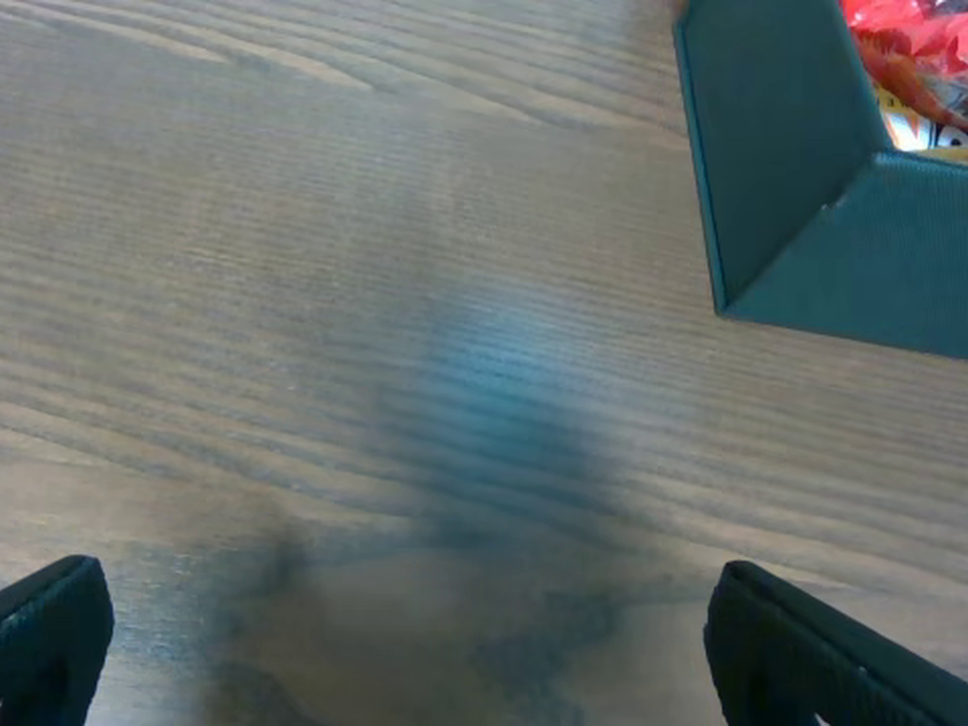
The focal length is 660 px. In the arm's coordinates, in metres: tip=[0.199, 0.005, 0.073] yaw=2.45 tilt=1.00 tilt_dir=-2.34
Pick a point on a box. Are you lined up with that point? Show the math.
Box: pixel (876, 245)
Going straight down, the gripper lands at: (356, 663)
Gap right in the picture ≈ 0.148 m
Gap up in the picture ≈ 0.112 m
Picture right, in the arm's axes = (cos(yaw), sin(yaw)) = (cos(2.45), sin(2.45)) = (-0.770, 0.638)
Picture up, in the arm's axes = (-sin(yaw), cos(yaw)) = (-0.638, -0.770)
Move = gap right × picture right + gap up × picture up = 0.148 × (-0.770, 0.638) + 0.112 × (-0.638, -0.770) = (-0.185, 0.008) m
Target = tip + move = (0.199, 0.005) + (-0.185, 0.008) = (0.014, 0.013) m
Length of the move = √((-0.185)² + 0.008²) = 0.185 m
Lined up (within 0.02 m)? 0.185 ≥ 0.02, so no
